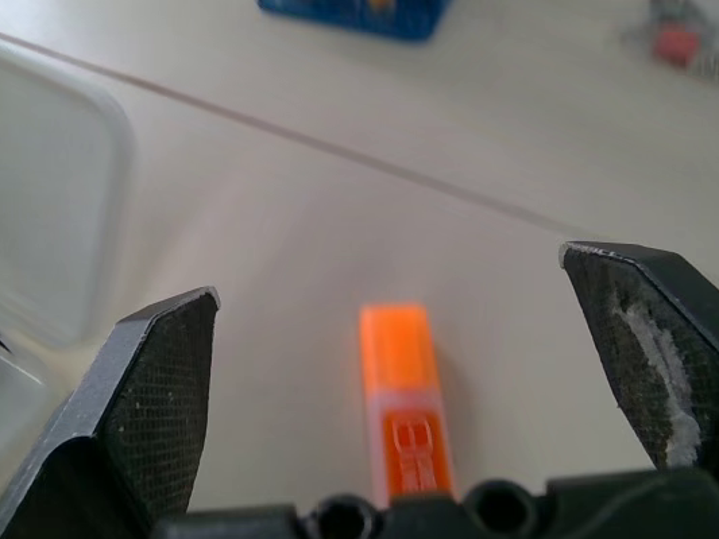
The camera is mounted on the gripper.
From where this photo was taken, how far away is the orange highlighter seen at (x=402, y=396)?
19.0 centimeters
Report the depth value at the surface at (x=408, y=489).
17.1 centimeters
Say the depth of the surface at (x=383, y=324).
20.9 centimeters
